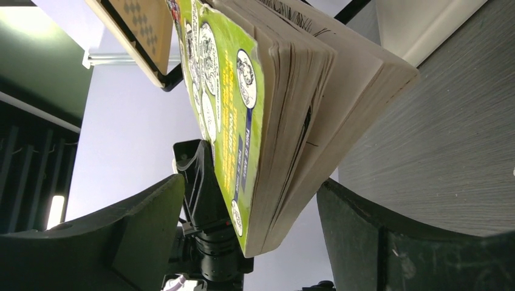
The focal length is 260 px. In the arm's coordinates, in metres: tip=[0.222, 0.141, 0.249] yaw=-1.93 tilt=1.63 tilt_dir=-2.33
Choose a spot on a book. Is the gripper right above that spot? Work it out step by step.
Book: pixel (294, 84)
Spot straight below the gripper: (249, 180)
Error right in the image ≈ -0.042 m (as if seen from straight overhead; perspective puts the point's pixel right of the landing spot)
Error up in the image ≈ -0.065 m (as if seen from straight overhead; perspective puts the point's pixel above the landing spot)
Image right, in the arm's axes = (cos(yaw), sin(yaw)) = (cos(-1.93), sin(-1.93)) = (-0.352, -0.936)
Image up, in the arm's axes = (-sin(yaw), cos(yaw)) = (0.936, -0.352)
Move = error right · image right + error up · image up = -0.042 · (-0.352, -0.936) + (-0.065) · (0.936, -0.352) = (-0.046, 0.062) m
Target = tip + move = (0.222, 0.141) + (-0.046, 0.062) = (0.176, 0.203) m
Length of the move = √((-0.046)² + 0.062²) = 0.077 m
Lined up (within 0.02 m)? 0.077 ≥ 0.02, so no
